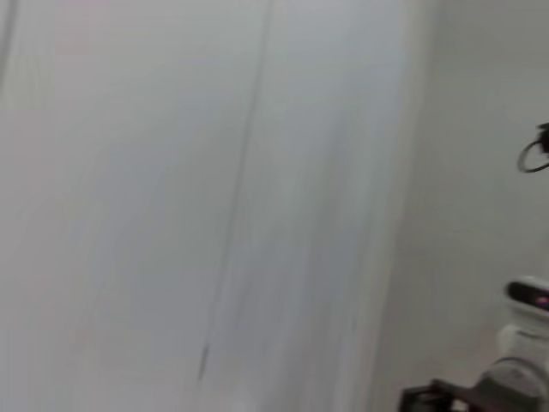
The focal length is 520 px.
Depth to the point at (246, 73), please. ~0.688 meters
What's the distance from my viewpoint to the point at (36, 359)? ~0.454 meters
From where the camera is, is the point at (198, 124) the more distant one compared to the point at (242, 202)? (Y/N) N
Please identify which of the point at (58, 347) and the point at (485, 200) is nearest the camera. the point at (58, 347)
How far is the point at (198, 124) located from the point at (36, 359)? ~0.299 meters
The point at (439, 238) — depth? ~1.567 meters
